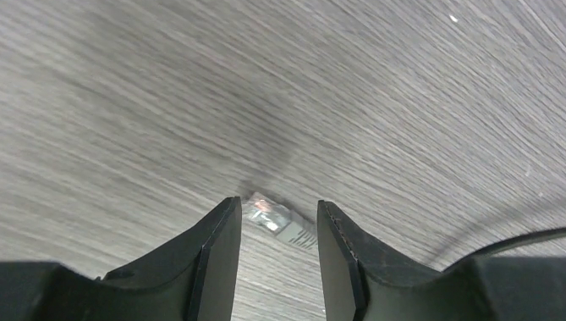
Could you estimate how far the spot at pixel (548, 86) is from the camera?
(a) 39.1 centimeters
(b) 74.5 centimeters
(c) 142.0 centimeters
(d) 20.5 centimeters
d
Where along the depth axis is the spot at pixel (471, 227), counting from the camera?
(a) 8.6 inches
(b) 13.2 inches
a
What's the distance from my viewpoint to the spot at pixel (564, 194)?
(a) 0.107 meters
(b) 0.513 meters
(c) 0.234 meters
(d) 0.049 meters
c
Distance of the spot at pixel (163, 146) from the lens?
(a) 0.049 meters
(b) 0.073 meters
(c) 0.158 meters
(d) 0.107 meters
c
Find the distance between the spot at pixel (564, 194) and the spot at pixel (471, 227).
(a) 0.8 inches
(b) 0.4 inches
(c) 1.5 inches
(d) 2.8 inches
d
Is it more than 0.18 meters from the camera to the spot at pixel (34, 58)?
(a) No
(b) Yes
a
